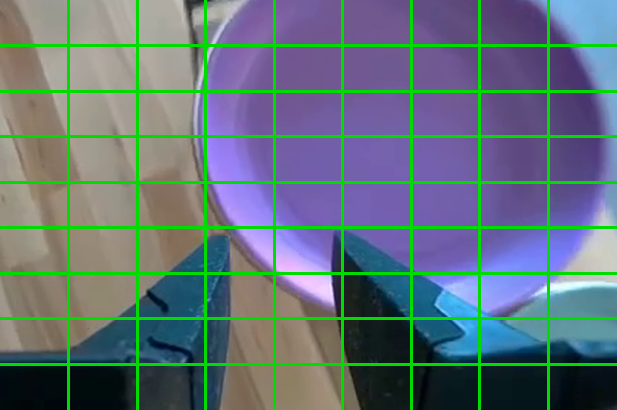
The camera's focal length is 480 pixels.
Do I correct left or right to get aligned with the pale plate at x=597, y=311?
Right
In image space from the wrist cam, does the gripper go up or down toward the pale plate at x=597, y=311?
Down
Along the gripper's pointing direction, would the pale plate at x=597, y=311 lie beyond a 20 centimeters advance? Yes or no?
No
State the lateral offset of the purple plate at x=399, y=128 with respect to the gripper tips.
Right: 7.3 centimeters
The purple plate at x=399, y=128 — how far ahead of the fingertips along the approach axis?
14.5 centimeters
